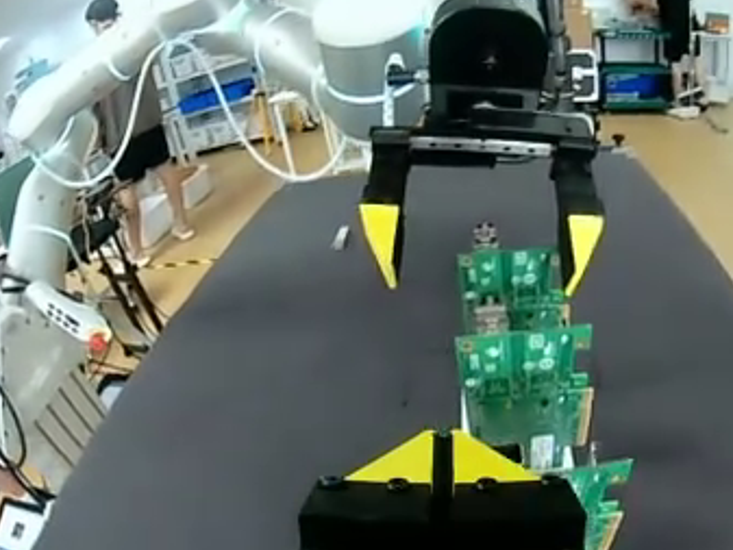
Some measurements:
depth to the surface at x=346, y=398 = 39.7 cm.
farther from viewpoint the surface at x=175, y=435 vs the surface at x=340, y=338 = The surface at x=340, y=338.
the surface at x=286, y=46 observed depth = 52.0 cm.
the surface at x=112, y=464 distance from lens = 38.2 cm.
